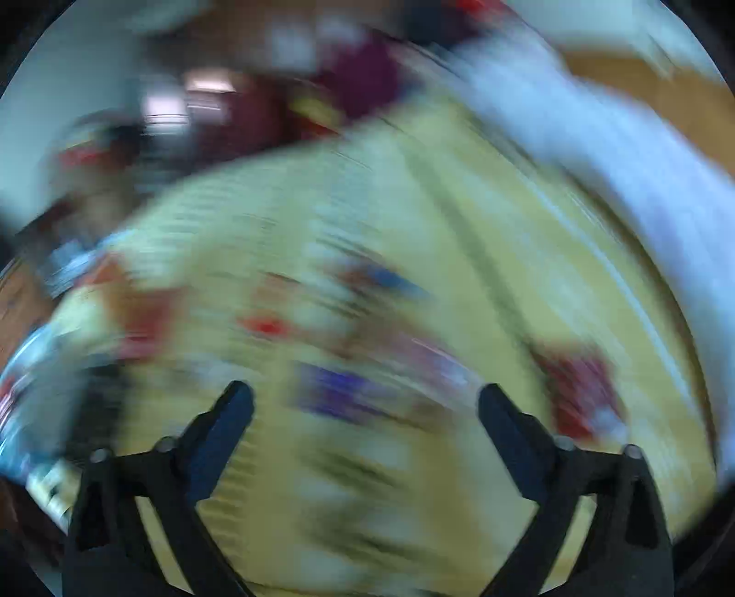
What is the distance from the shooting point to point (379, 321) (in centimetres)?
34.8

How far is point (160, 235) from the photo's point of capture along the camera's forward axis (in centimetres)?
74.3

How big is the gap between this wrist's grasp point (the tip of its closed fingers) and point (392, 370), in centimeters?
17.2

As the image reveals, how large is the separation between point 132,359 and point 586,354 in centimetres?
67.7

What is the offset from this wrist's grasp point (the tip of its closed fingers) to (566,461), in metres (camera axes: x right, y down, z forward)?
(0.055, 0.008, -0.074)

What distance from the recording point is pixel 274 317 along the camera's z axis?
0.389 meters

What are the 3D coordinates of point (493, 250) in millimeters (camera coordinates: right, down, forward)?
(194, -84, 397)

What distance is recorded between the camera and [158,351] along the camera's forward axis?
366mm

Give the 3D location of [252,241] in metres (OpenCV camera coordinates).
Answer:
(-0.247, -0.135, 0.561)

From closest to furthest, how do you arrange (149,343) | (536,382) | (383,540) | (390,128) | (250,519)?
(383,540), (250,519), (536,382), (149,343), (390,128)

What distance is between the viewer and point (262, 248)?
53.4 centimetres

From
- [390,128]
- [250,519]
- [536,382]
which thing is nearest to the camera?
[250,519]

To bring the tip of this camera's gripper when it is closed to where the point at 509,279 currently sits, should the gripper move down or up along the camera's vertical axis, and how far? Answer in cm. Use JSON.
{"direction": "up", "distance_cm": 7.1}

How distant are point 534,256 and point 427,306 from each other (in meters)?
0.188

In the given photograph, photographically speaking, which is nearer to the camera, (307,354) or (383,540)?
(383,540)

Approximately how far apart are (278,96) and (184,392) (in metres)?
1.595

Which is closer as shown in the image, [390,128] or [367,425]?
[367,425]

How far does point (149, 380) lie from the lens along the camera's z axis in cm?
33.6

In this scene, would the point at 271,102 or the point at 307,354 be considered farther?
the point at 271,102

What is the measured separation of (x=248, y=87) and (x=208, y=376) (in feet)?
5.221

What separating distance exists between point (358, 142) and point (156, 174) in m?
1.658

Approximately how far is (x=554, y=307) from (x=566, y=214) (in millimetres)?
224

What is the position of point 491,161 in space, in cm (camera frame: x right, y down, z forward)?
(32.3, -37.1, 61.0)

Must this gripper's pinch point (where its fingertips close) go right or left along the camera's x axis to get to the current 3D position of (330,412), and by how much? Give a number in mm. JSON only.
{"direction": "left", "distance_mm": 40}

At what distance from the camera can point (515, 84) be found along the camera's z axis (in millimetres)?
541

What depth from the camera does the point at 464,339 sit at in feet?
1.001

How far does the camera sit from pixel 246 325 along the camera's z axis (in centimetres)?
38.6
